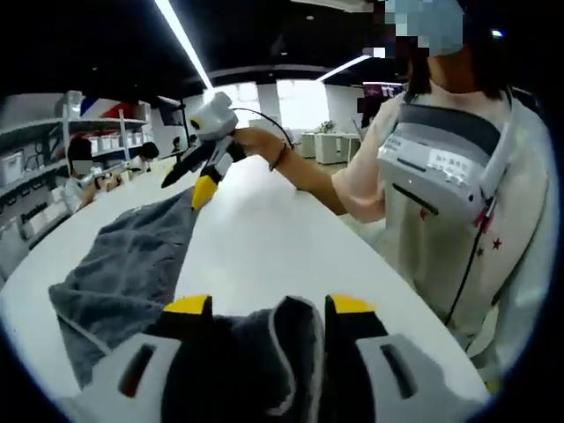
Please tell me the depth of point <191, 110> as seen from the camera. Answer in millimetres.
~4550 millimetres
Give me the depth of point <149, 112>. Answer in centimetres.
~346.8 centimetres
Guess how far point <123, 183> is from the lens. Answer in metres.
~1.100 metres
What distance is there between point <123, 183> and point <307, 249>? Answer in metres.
~1.579 metres
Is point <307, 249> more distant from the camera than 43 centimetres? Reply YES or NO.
NO
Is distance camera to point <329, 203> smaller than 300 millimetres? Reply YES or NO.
NO
